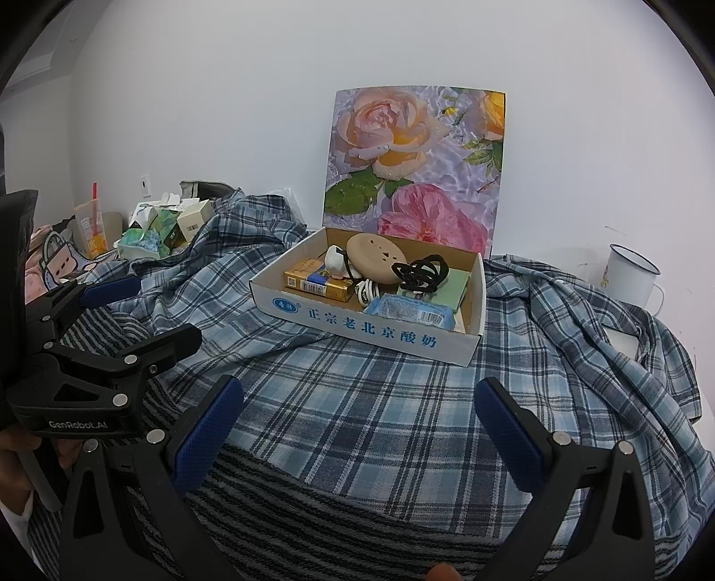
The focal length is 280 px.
Give the pixel coordinates of a blue plastic-wrapped packet.
(408, 311)

